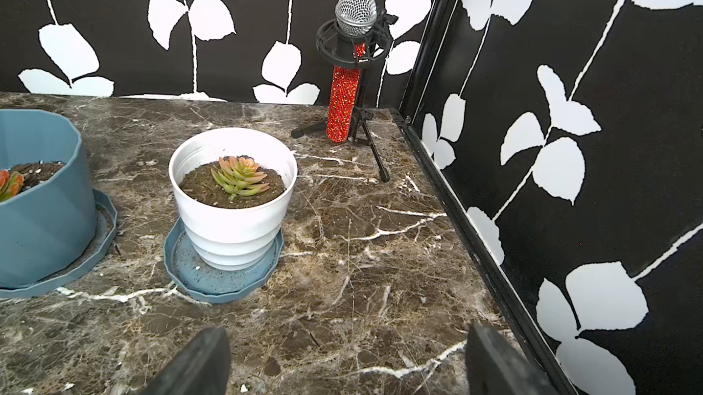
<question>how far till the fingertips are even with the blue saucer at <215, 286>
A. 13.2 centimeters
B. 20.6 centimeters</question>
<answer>B</answer>
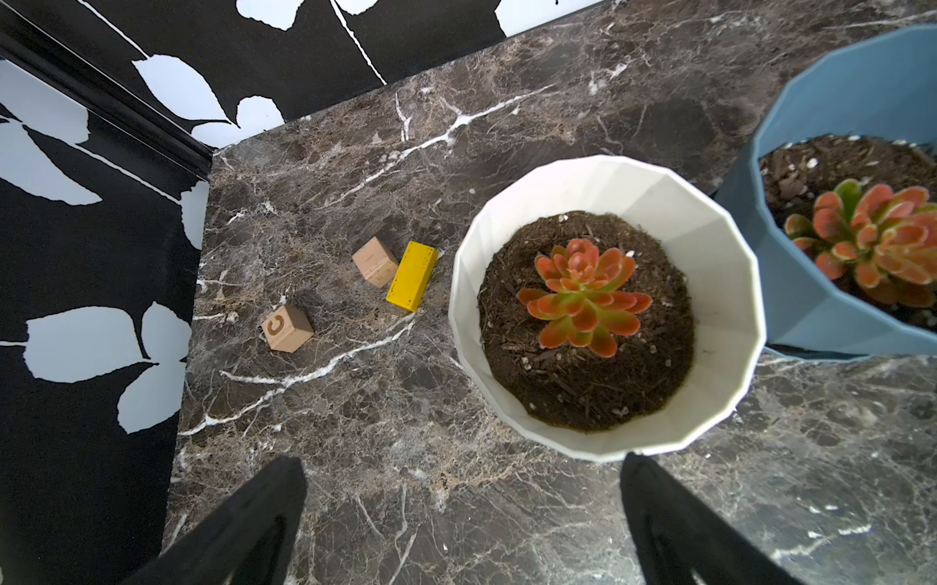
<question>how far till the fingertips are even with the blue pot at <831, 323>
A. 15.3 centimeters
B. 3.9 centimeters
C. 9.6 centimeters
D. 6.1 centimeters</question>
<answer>D</answer>
